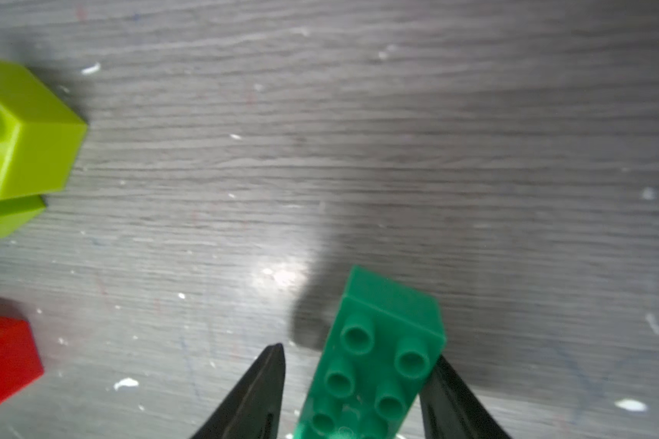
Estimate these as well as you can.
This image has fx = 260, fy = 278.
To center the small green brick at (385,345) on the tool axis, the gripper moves 8mm to the right and 21mm up.
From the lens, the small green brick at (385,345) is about 75mm away.
